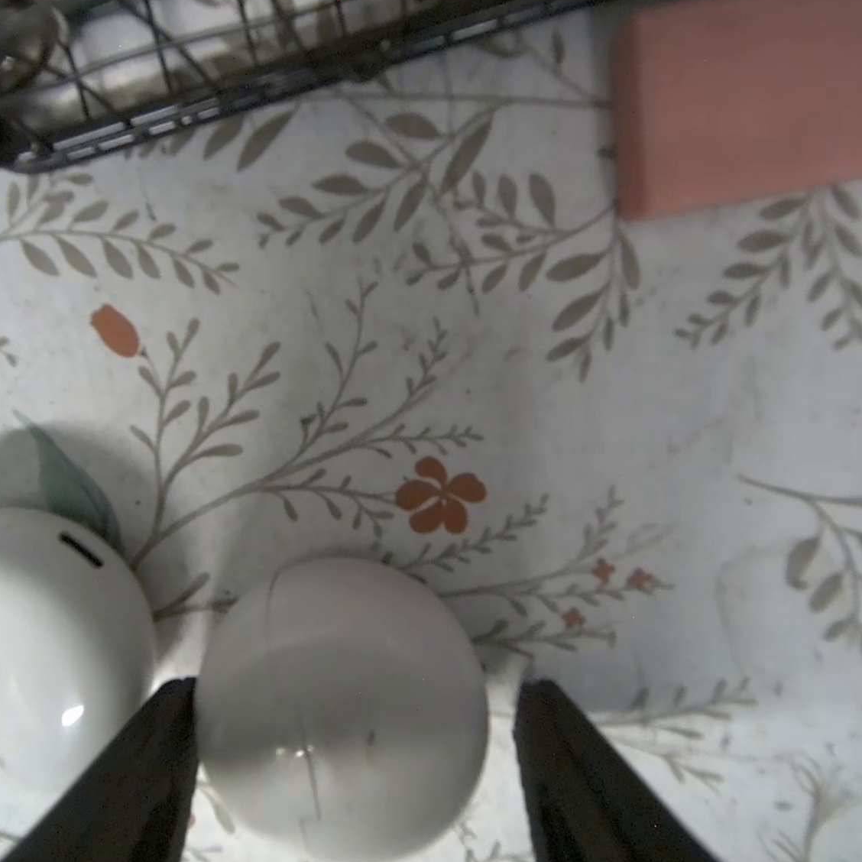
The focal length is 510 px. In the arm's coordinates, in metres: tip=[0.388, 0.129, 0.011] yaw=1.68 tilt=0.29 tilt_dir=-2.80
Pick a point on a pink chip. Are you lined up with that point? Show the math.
Pink chip: pixel (803, 84)
Going straight down, the gripper lands at: (367, 707)
Gap right in the image ≈ 0.058 m
Gap up in the image ≈ 0.095 m
Image right, in the arm's axes = (cos(yaw), sin(yaw)) = (cos(1.68), sin(1.68)) = (-0.109, 0.994)
Image up, in the arm's axes = (-sin(yaw), cos(yaw)) = (-0.994, -0.109)
Move = gap right * image right + gap up * image up = 0.058 * (-0.109, 0.994) + 0.095 * (-0.994, -0.109) = (-0.101, 0.047) m
Target = tip + move = (0.388, 0.129) + (-0.101, 0.047) = (0.287, 0.176) m
Length of the move = sqrt((-0.101)^2 + 0.047^2) = 0.111 m
Lined up (within 0.02 m)? 0.111 >= 0.02, so no
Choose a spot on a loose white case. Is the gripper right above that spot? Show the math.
Loose white case: pixel (10, 656)
Going straight down, the gripper lands at: (367, 707)
Gap right in the image ≈ -0.056 m
Gap up in the image ≈ 0.016 m
Image right, in the arm's axes = (cos(yaw), sin(yaw)) = (cos(1.68), sin(1.68)) = (-0.109, 0.994)
Image up, in the arm's axes = (-sin(yaw), cos(yaw)) = (-0.994, -0.109)
Move = gap right * image right + gap up * image up = -0.056 * (-0.109, 0.994) + 0.016 * (-0.994, -0.109) = (-0.010, -0.057) m
Target = tip + move = (0.388, 0.129) + (-0.010, -0.057) = (0.378, 0.072) m
Length of the move = sqrt((-0.010)^2 + (-0.057)^2) = 0.058 m
Lined up (within 0.02 m)? 0.058 >= 0.02, so no
